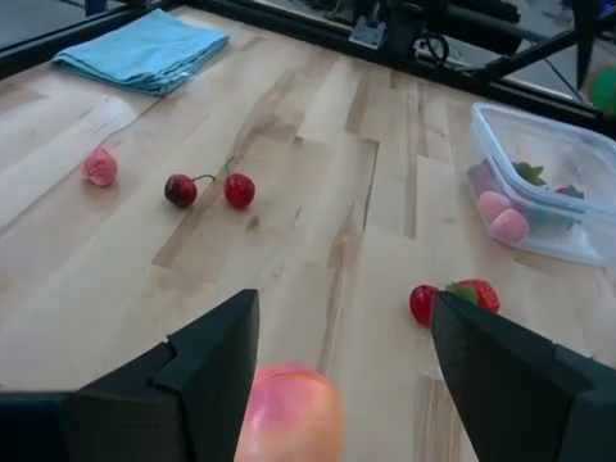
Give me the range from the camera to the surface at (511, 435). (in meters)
Maybe 0.072 m.
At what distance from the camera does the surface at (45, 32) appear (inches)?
The depth is 19.0 in.
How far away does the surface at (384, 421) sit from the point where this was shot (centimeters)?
Close to 23.5 cm.
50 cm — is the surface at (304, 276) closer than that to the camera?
Yes.
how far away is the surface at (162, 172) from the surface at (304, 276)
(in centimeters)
Approximately 15.9 cm.
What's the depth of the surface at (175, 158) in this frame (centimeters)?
The depth is 37.9 cm.
